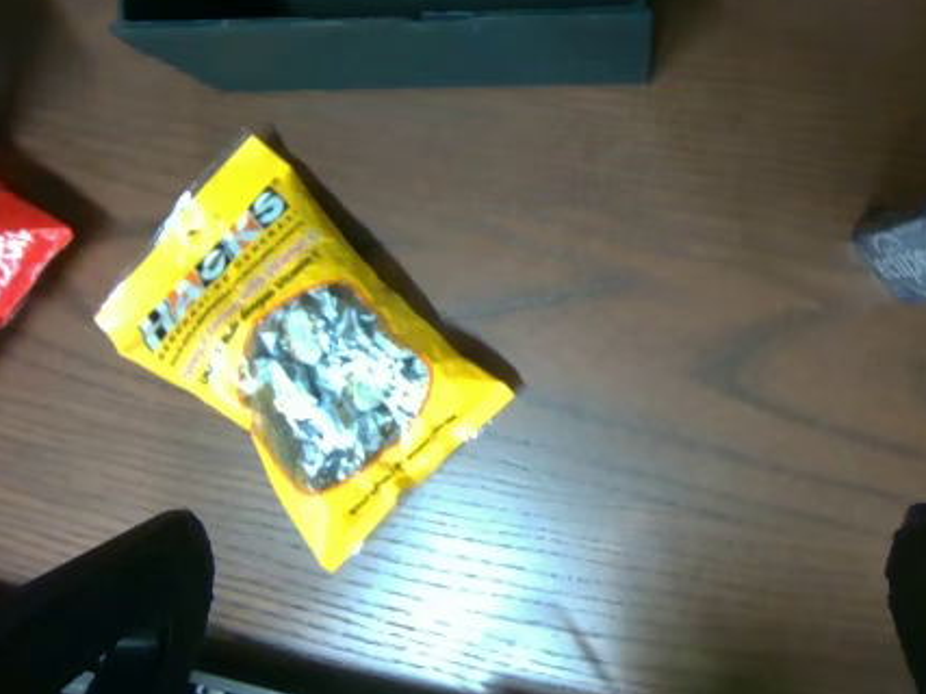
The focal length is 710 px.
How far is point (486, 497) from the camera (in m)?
0.32
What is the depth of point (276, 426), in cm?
30.3
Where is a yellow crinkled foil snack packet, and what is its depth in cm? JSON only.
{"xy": [254, 313], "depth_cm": 29.6}
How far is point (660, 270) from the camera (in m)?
0.31
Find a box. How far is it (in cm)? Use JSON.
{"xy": [274, 1], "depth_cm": 32.7}
